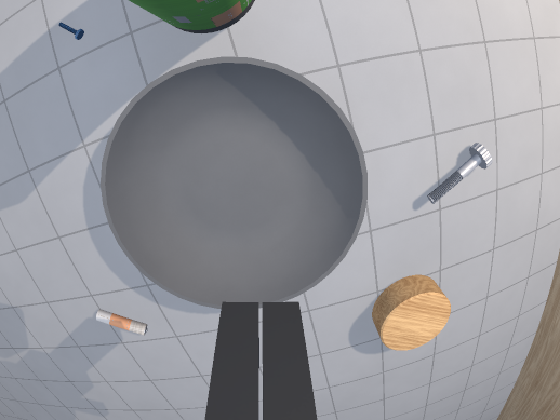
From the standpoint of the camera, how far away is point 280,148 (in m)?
0.192

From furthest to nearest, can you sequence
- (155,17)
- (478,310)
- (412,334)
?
(478,310) → (412,334) → (155,17)

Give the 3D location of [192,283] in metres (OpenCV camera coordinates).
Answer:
(-0.057, 0.049, 0.202)

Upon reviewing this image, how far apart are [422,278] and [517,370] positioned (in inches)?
12.15

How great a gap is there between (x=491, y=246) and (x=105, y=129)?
31.4 centimetres

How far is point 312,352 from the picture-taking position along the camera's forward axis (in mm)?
269

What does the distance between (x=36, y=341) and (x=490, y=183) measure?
1.492 feet

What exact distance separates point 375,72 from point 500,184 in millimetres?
139

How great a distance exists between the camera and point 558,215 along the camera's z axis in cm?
23.6

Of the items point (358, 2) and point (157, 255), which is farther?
point (157, 255)

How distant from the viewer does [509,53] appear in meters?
0.176

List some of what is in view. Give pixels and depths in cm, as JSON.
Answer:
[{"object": "battery", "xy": [121, 322], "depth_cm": 23.3}, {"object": "bowl", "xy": [234, 183], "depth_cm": 19.8}, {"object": "cylinder", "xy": [410, 312], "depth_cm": 22.4}, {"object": "bolt", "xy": [477, 159], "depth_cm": 19.4}]

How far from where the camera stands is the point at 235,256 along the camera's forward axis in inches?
8.43

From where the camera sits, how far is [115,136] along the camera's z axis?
0.503 ft

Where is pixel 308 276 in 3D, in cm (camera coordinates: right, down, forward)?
(1.8, 4.2, 20.1)

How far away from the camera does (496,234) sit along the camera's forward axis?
23.6 centimetres

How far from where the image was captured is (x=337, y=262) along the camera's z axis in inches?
7.59
